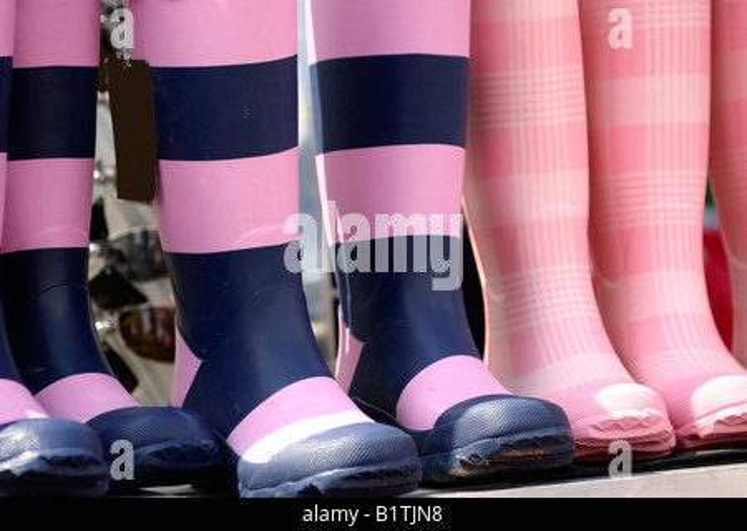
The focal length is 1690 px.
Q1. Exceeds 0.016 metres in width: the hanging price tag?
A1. Yes.

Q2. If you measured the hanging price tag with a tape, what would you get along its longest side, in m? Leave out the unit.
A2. 0.13

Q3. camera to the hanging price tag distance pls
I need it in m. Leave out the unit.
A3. 1.55

